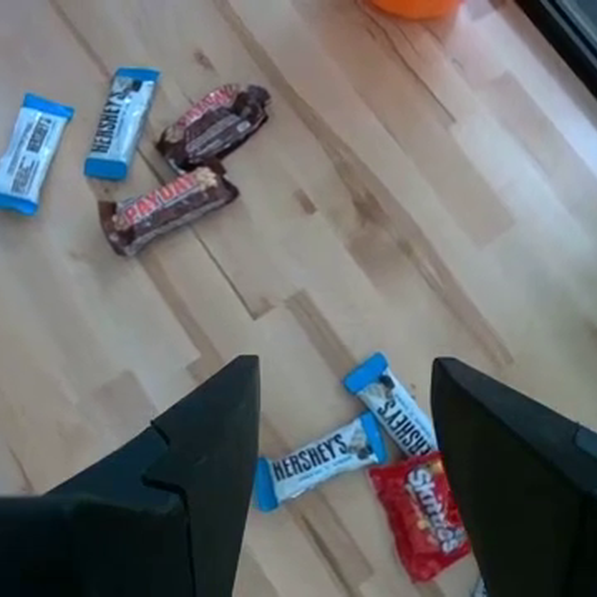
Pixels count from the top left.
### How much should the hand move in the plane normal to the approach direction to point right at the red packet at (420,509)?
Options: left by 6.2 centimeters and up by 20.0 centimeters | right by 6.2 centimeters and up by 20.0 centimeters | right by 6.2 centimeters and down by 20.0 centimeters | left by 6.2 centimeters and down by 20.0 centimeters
right by 6.2 centimeters and down by 20.0 centimeters

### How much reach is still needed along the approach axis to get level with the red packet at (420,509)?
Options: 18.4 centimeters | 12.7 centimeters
18.4 centimeters

